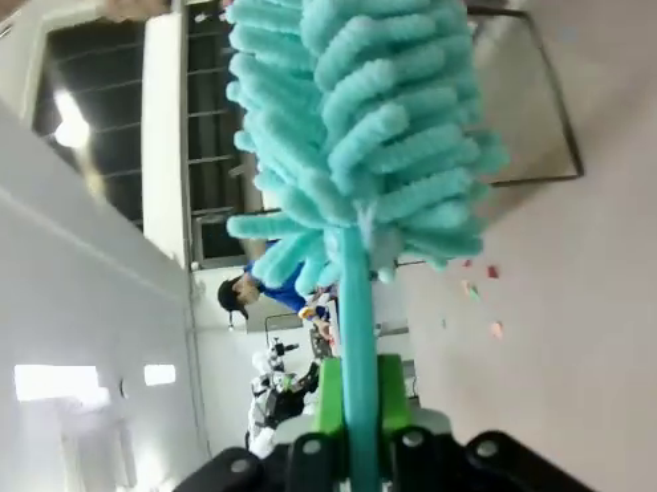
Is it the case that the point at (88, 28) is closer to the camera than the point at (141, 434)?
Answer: no
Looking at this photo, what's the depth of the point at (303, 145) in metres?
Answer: 0.13
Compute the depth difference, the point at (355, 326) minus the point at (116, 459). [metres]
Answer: -2.91
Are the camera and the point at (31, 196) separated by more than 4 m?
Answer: no
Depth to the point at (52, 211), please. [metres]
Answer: 2.66
